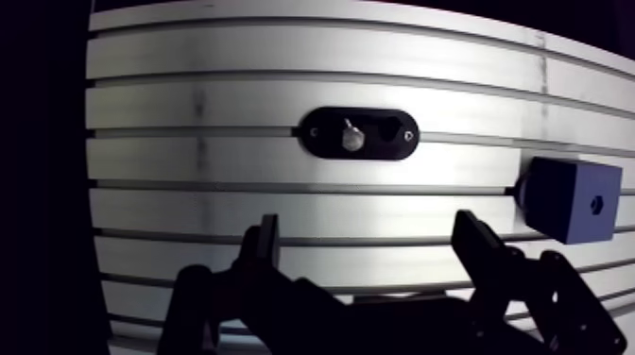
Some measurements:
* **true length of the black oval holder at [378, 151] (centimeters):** 11
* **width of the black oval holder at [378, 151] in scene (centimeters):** 4
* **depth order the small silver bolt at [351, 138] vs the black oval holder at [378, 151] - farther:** black oval holder
